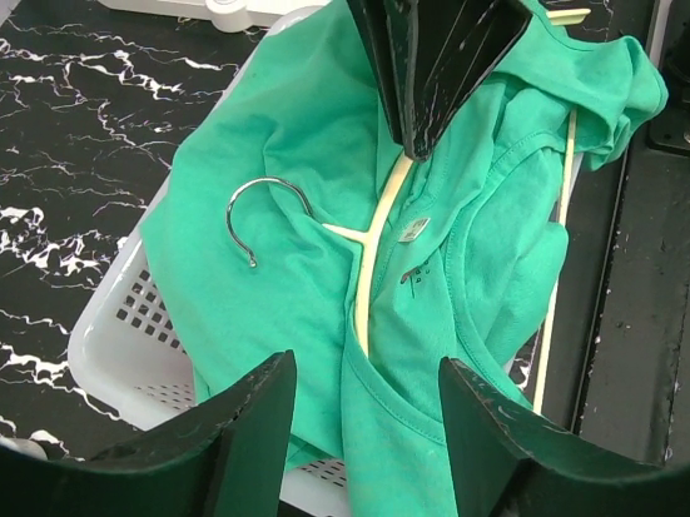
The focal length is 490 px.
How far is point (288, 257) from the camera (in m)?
0.269
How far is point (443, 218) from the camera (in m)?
0.257
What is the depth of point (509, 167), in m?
0.277
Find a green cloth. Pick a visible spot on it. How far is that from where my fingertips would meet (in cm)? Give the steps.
Where the fingertips would meet: at (368, 368), depth ≈ 14.9 cm
Green cloth: at (302, 122), depth ≈ 27.6 cm
Ahead = object depth - fingertip depth = 27.6 - 14.9 = 12.7 cm
Right of the fingertips ≈ -3.9 cm
Down from the fingertips ≈ -12.3 cm
Total distance = √(ahead² + right² + down²) = √(12.7² + (-3.9)² + (-12.3)²) = 18.1 cm
